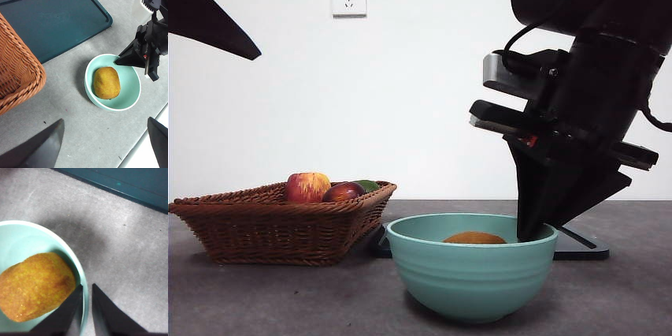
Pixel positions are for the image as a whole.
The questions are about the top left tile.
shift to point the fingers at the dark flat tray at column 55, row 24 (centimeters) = 11.8 left and 7.1 up
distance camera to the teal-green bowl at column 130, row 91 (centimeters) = 34.5
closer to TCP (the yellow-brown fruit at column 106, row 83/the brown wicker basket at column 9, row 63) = yellow-brown fruit
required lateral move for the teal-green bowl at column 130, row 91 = right
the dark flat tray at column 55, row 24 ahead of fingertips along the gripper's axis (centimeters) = 28.4
